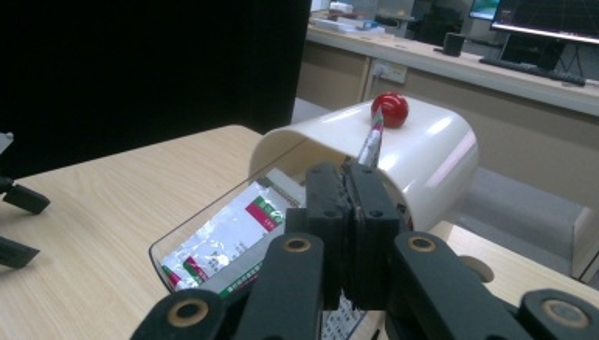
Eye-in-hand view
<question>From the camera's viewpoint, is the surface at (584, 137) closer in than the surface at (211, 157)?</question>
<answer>nope</answer>
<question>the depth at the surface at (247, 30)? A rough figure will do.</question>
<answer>125 cm</answer>
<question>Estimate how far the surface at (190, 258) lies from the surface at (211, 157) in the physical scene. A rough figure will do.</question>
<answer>41 cm</answer>
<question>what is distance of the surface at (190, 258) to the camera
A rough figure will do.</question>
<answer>20 cm</answer>
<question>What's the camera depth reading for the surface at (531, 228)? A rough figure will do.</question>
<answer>158 cm</answer>
